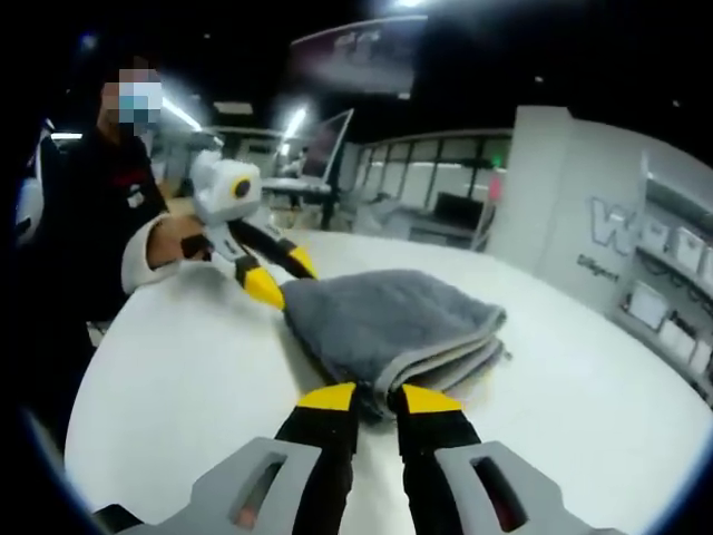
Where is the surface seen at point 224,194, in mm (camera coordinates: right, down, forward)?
(-151, -86, 200)

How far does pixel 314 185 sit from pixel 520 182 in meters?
2.48

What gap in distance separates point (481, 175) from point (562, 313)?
3535 mm

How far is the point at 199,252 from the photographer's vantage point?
0.798ft

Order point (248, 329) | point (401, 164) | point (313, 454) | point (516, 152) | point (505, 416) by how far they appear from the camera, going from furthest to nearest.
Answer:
point (401, 164) → point (516, 152) → point (248, 329) → point (505, 416) → point (313, 454)

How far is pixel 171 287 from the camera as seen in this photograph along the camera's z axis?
0.736 feet

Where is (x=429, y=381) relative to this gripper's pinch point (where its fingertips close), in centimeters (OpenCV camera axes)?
(2.8, 1.4, 1.6)

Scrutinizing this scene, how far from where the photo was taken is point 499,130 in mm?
2738

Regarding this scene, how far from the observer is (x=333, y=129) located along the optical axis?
615 mm

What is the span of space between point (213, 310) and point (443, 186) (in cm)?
440.3

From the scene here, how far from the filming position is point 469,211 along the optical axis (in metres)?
2.81

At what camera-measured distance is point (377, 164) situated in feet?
17.73

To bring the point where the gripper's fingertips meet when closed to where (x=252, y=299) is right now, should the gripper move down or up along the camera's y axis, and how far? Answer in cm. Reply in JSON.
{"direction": "up", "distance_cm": 2.9}

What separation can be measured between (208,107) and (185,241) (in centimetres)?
534.6

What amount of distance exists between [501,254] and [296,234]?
2.46 m

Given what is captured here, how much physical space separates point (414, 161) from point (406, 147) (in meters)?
0.50

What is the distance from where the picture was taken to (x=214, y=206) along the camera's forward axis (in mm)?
198

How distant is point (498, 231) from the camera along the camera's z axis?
239.7 cm

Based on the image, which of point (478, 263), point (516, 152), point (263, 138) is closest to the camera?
point (478, 263)

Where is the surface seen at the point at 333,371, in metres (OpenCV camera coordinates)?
(-0.025, 0.065, 0.153)

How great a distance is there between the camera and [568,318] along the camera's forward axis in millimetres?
445

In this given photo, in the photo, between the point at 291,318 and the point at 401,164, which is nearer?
the point at 291,318

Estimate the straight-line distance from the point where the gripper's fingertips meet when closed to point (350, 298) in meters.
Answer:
0.09

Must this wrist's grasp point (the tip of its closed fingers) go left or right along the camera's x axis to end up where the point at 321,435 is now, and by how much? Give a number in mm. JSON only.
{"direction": "left", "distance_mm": 28}

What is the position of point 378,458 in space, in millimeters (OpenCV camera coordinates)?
(5, 115, 118)

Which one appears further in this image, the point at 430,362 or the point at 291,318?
the point at 291,318

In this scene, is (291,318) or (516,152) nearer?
(291,318)
